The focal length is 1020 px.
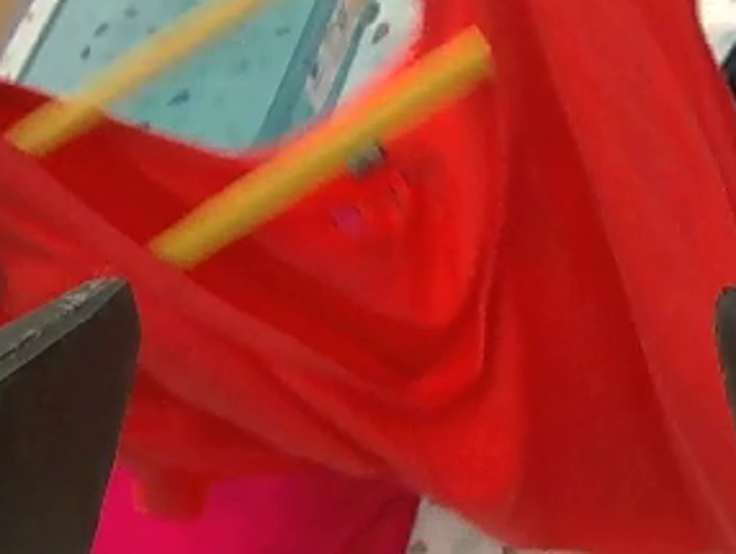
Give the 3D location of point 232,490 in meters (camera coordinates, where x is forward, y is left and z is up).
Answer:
(0.597, 0.076, -0.121)

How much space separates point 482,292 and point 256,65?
0.463 metres

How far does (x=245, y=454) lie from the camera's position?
1.347ft

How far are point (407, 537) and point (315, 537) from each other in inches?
1.98

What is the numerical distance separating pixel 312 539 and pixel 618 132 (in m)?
0.341

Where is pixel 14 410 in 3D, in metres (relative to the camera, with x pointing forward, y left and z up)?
(0.112, 0.038, -0.014)

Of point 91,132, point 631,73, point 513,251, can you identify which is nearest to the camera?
point 631,73

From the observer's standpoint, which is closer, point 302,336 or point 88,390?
point 88,390

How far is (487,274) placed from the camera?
14.13 inches

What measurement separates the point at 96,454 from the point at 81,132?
19.2 cm

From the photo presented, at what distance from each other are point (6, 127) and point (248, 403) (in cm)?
13.0

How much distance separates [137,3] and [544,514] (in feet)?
2.048

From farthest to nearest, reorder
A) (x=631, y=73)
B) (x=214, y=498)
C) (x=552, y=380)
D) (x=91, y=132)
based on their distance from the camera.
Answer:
1. (x=214, y=498)
2. (x=552, y=380)
3. (x=91, y=132)
4. (x=631, y=73)

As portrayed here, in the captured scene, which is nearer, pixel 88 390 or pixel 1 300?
pixel 88 390

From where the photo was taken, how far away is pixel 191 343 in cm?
34.8

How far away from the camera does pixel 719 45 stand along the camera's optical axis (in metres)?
0.610

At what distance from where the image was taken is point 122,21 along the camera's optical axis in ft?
2.872

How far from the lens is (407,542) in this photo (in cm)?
54.9

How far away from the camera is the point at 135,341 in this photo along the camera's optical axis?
157 millimetres

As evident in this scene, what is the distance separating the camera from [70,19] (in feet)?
2.993

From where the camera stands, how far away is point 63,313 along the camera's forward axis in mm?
130

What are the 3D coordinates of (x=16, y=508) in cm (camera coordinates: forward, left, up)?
(11.3, 3.7, -2.5)

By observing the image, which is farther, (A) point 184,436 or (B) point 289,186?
(A) point 184,436
